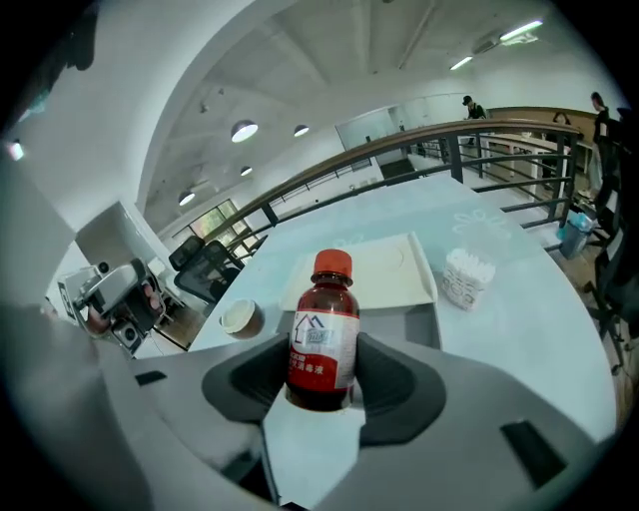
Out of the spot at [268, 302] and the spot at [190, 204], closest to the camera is the spot at [268, 302].
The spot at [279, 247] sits two feet from the camera.
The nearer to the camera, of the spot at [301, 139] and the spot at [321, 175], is the spot at [321, 175].
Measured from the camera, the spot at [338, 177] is nineteen feet away.
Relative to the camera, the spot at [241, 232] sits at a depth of twenty-one feet.
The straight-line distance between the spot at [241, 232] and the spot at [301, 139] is sixteen feet.
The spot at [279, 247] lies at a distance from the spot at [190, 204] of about nineteen feet.
